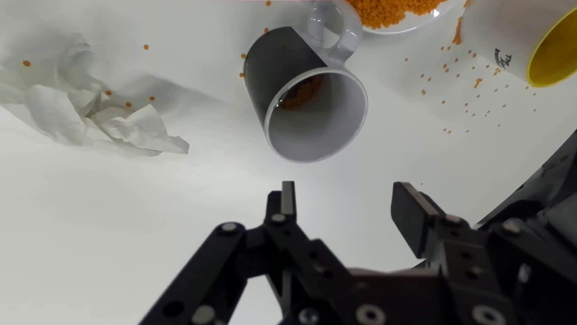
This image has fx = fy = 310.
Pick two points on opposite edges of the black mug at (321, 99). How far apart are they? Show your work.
Real size ≈ 12.0 cm
Edges: (292, 27), (341, 149)
Size in the image = √((341 − 292)² + (149 − 27)²) = 131 px
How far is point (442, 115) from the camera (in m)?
0.433
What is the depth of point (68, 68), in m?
0.259
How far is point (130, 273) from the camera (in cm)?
46.4
